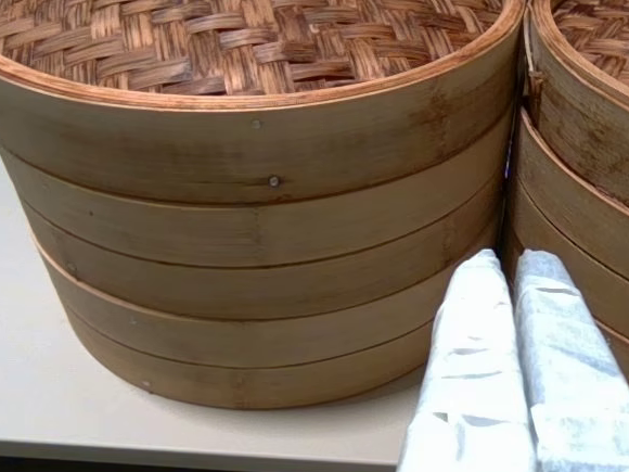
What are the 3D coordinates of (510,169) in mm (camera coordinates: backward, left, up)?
(-337, -96, 33)

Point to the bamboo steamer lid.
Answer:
(235, 5)

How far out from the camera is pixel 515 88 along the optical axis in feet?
1.038

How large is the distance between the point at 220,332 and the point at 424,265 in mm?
95

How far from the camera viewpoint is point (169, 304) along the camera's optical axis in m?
0.315

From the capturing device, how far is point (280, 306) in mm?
309

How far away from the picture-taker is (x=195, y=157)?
264 millimetres

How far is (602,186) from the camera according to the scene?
26.7 cm

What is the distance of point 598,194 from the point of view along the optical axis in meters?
0.269

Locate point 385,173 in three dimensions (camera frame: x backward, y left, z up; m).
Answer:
(-0.277, -0.028, 0.024)

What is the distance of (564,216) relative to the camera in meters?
0.291

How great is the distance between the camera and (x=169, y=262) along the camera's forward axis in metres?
0.298
